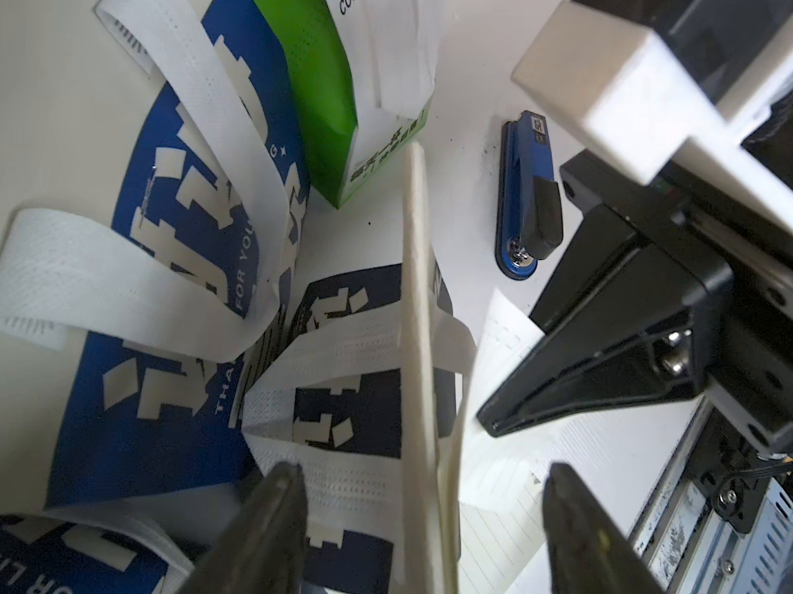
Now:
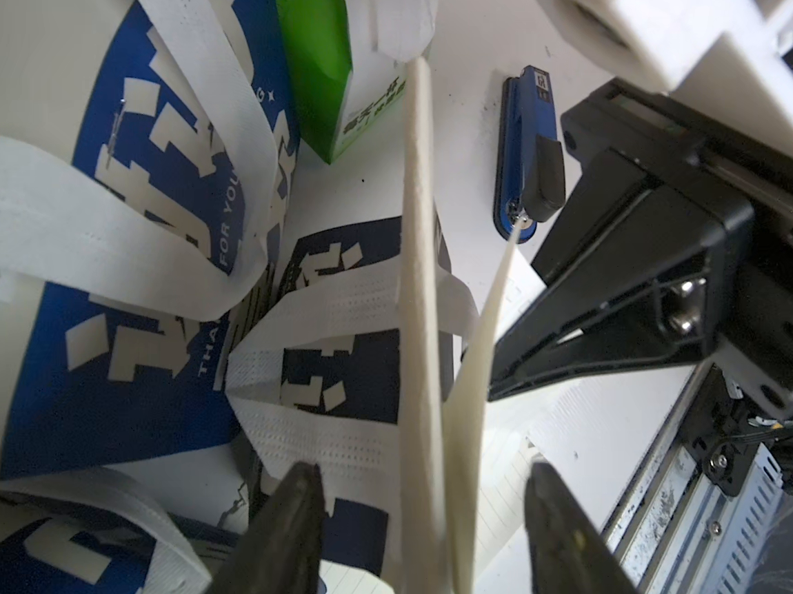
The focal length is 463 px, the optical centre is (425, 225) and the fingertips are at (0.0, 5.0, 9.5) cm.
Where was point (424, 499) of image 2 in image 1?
[418, 520]
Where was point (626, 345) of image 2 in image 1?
[622, 384]
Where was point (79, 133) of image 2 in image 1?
[118, 198]
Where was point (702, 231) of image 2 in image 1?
[684, 291]
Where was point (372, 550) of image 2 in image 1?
[378, 577]
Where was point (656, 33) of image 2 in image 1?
[626, 143]
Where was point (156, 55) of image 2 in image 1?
[183, 126]
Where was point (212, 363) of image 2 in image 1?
[228, 402]
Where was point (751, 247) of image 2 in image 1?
[732, 302]
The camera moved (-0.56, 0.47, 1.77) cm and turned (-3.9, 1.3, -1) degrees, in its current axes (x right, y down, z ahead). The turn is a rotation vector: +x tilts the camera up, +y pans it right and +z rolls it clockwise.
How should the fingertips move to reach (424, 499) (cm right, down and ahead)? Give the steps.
In image 1: (418, 520)
Lens distortion: small
Corrected for the turn = (418, 520) rotated by (3.9, -1.3, 1) degrees = (403, 477)
Parallax in y = 477 - 499 = -22 px
Pixels from centre = 477 - 225 = 252 px
Depth = (focal length * move down - pixels from centre * move ahead) / parallax = (463 * 0.47 - 252 * 1.77) / (-22) = (217.61 - 446.04) / (-22) = -228.43 / (-22) = 10.4 cm
Right of the camera: about 0.0 cm
Down from the camera: about 5.8 cm
Offset = (right, down, depth) - fingertips = (0.0, 5.8, 10.4) - (0.0, 5.0, 9.5) = (0.0, 0.8, 0.9) cm
If I closed now, would that point be between the fingertips? maybe
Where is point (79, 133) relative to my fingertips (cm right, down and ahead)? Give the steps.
In image 1: (118, 198)
Lens distortion: small, but non-square pixels can throw off triangulation
Depth: about 13.6 cm
Right of the camera = (x - centre x) * depth / focal length = (79 - 425) * 13.6 / 463 = -10.2 cm
Down from the camera = (y - centre y) * depth / focal length = (133 - 225) * 13.6 / 463 = -2.7 cm
Offset = (right, down, depth) - fingertips = (-10.2, -2.7, 13.6) - (0.0, 5.0, 9.5) = (-10.2, -7.7, 4.1) cm
If I closed now, would that point be between the fingertips? no
